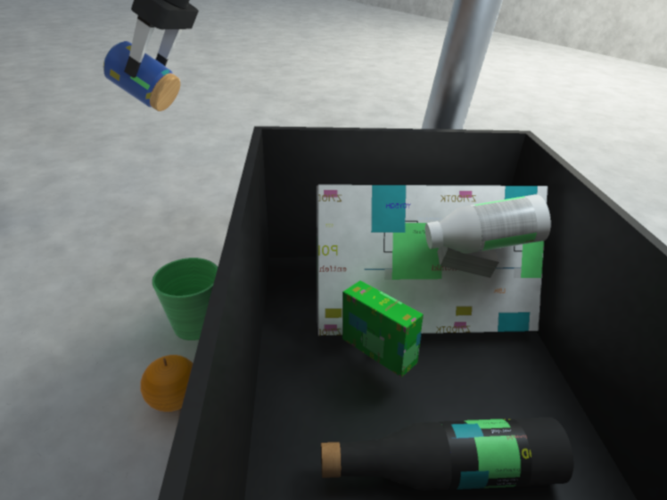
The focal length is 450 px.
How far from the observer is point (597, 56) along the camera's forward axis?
231.7 cm

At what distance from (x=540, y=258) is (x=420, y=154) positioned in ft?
0.725

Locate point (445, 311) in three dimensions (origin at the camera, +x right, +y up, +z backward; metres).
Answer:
(0.144, -0.079, -0.575)

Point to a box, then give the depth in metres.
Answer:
[382,327], 0.484 metres

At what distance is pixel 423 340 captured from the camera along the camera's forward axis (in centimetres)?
60.0

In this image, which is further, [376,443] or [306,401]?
[306,401]

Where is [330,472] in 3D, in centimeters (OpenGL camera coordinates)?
(-0.3, -20.4, -41.3)

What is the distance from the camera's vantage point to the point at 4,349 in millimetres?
571

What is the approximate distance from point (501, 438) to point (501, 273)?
223 millimetres

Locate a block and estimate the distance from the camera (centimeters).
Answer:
[469,261], 53.3 centimeters

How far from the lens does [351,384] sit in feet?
1.762

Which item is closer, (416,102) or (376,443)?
(376,443)

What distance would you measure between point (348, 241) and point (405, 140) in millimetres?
192

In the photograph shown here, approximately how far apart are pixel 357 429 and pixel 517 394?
199 millimetres

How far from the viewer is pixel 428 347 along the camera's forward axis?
23.25 inches

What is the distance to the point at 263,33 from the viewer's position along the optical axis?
8.199 feet

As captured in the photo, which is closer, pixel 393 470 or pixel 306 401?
pixel 393 470

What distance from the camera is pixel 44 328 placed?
60.4 cm

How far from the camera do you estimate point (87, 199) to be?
0.895 metres

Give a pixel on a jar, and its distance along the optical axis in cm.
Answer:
[147,80], 81.3 cm
